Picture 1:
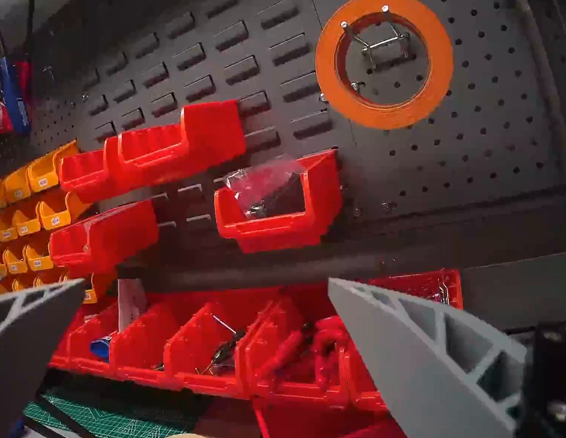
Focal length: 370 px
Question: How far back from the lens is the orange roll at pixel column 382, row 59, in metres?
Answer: It's 0.425 meters away.

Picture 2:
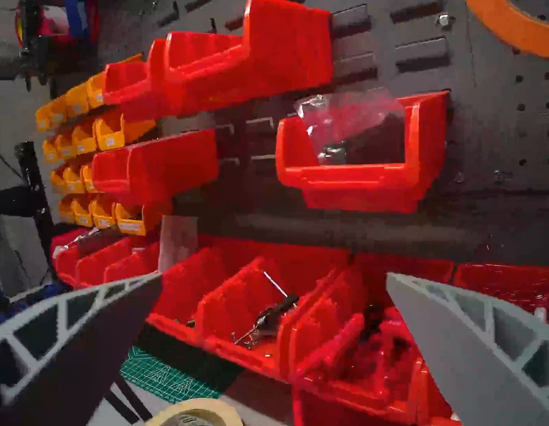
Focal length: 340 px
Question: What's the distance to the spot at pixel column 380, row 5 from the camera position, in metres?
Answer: 0.312 meters or so.

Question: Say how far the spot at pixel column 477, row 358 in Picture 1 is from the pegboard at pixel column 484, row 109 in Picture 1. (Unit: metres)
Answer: It comes to 0.403 meters.

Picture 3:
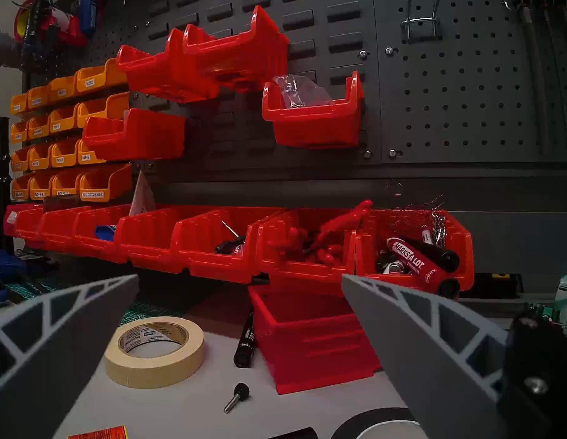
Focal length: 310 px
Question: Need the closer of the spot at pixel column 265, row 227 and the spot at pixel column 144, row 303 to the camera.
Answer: The spot at pixel column 265, row 227, I think.

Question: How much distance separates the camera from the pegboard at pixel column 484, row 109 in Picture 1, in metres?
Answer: It's 0.405 meters away.

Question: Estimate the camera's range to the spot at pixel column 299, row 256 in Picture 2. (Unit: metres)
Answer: The spot at pixel column 299, row 256 in Picture 2 sits about 0.422 meters away.

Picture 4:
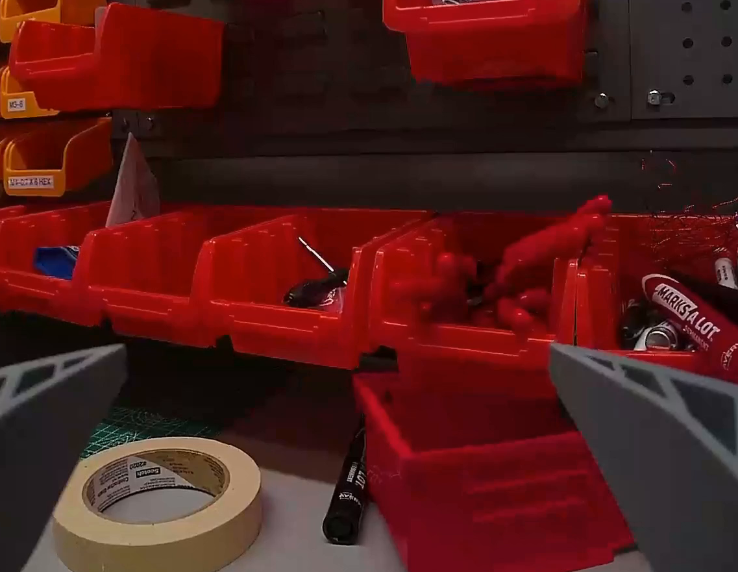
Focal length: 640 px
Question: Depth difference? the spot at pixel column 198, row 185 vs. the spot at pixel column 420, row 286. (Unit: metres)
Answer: About 0.263 meters further away.

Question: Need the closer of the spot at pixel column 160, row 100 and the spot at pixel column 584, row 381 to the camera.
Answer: It looks like the spot at pixel column 584, row 381 is nearer.

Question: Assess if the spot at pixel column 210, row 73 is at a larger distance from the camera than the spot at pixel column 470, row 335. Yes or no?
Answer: yes

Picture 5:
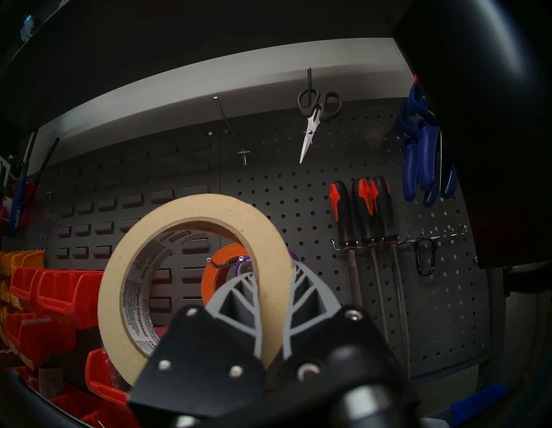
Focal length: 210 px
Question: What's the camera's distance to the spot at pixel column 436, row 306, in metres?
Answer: About 0.297 meters.

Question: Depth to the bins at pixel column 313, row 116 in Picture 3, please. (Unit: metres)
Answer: About 0.318 meters from the camera.

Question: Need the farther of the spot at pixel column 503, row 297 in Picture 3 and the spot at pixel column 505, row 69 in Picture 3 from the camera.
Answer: It's the spot at pixel column 503, row 297 in Picture 3.

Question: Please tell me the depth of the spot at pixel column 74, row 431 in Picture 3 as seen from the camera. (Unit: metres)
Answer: Depth: 0.212 meters.

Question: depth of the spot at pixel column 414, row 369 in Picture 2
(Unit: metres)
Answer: I'd estimate 0.216 meters.

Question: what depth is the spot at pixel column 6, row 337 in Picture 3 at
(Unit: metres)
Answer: Close to 0.053 meters.

